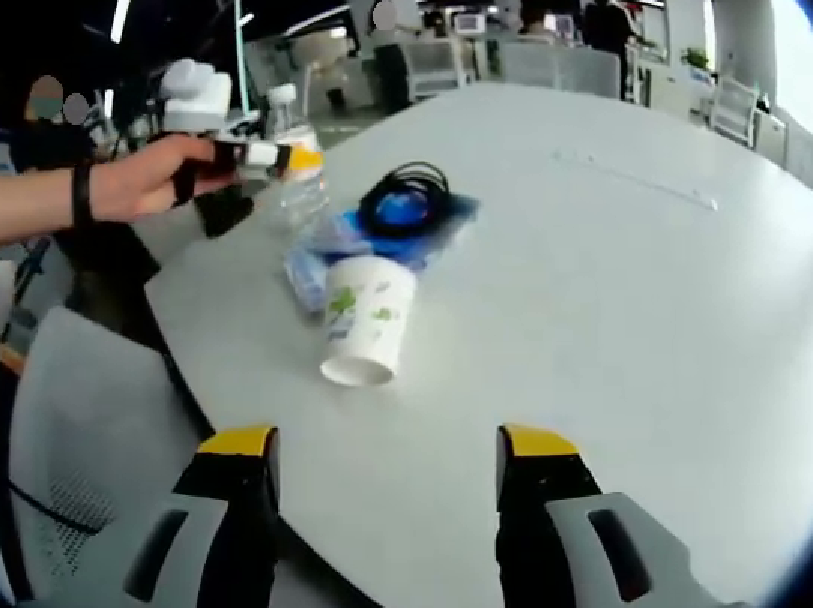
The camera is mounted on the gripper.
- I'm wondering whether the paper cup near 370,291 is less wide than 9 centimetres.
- yes
